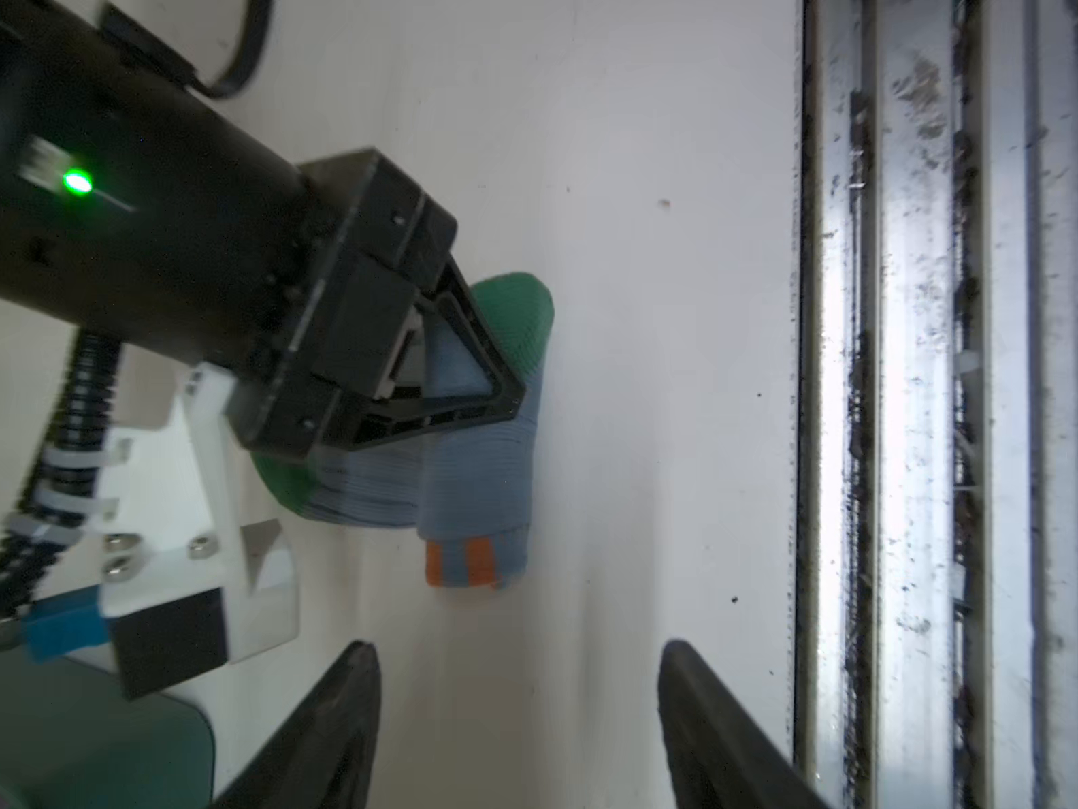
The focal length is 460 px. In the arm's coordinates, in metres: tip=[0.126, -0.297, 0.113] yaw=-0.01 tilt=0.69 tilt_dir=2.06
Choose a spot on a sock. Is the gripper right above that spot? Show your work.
Sock: at (478, 489)
Where the gripper would land: (608, 569)
Offset right in the image ~ -0.043 m
Offset up in the image ~ 0.033 m
Image right, in the arm's axes = (cos(yaw), sin(yaw)) = (cos(-0.01), sin(-0.01)) = (1.000, -0.010)
Image up, in the arm's axes = (-sin(yaw), cos(yaw)) = (0.010, 1.000)
Move = offset right * image right + offset up * image up = -0.043 * (1.000, -0.010) + 0.033 * (0.010, 1.000) = (-0.043, 0.033) m
Target = tip + move = (0.126, -0.297) + (-0.043, 0.033) = (0.083, -0.264) m
Distance to move = sqrt((-0.043)**2 + 0.033**2) = 0.054 m
Lined up (within 0.02 m)? 0.054 >= 0.02, so no
